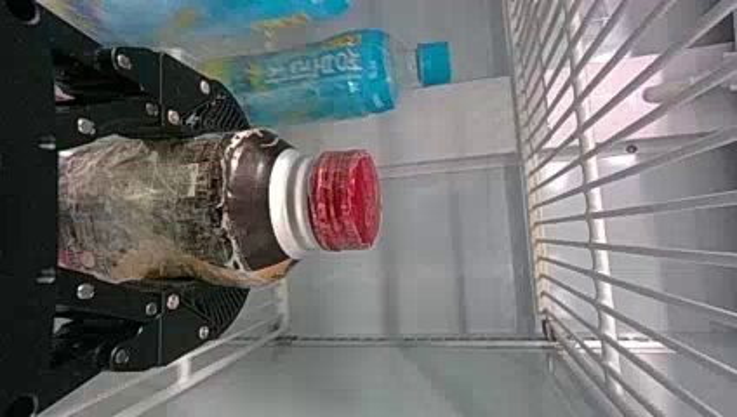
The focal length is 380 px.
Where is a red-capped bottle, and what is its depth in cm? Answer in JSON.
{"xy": [211, 207], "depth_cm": 13.0}
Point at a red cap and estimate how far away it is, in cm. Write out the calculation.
Position in the image: (345, 181)
Edges: (345, 152), (345, 249)
Size in the image = 249 − 152 = 97 px
Actual size ≈ 3.7 cm
Depth = focal length × actual size / size in the image = 380 × 3.7 / 97 = 14.5 cm
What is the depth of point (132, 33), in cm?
17.8
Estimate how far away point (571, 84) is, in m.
0.232
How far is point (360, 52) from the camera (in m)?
0.270
